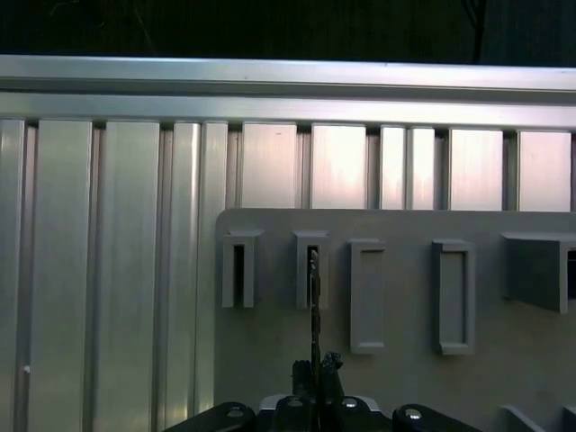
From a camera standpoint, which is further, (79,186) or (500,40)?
(500,40)

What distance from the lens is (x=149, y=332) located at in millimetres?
203

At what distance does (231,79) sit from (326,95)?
0.06 m

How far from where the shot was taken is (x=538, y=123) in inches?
8.09

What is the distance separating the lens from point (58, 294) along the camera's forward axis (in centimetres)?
20.3

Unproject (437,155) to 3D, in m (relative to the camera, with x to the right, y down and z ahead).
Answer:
(0.088, -0.038, 0.206)

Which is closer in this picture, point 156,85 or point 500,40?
point 156,85

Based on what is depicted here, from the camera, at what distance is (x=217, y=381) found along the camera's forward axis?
19.7cm

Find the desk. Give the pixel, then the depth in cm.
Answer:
[109, 271], 20.4 cm

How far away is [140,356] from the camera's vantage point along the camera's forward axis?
20.3 centimetres

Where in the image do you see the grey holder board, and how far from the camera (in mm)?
(396, 379), 196 mm

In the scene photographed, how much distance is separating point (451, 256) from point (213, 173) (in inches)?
5.44

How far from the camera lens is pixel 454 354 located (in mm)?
185

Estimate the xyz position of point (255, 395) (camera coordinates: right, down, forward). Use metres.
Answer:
(-0.017, 0.097, 0.197)

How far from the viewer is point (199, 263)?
20.3 cm

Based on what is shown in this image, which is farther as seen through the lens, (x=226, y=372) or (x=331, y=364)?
(x=226, y=372)

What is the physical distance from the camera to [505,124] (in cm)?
20.6

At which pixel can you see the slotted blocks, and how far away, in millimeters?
(301, 288), 188 millimeters

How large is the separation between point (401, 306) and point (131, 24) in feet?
3.74

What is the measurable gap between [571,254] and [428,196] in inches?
2.90
